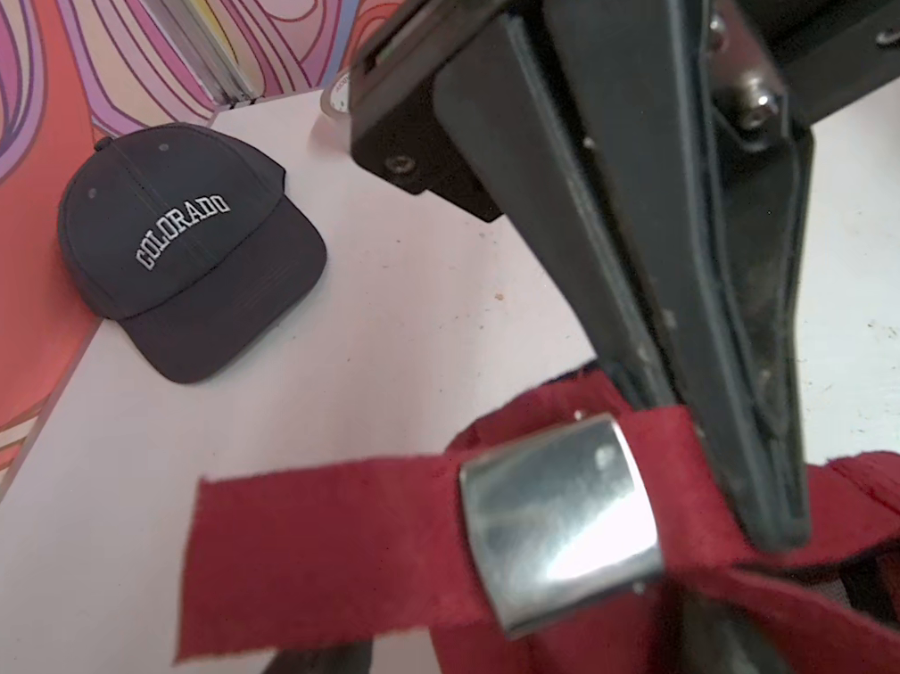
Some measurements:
Input: Which way does the small shiny metal buckle seen at (550, 496) slide in the picture if it's pulled away from the strap seen at (325, 554), right or left?
Output: right
Input: If I put my fingers on the left side of the strap seen at (325, 554), from the camera's view, are they between the strap seen at (325, 554) and the small shiny metal buckle seen at (550, 496)?
Output: no
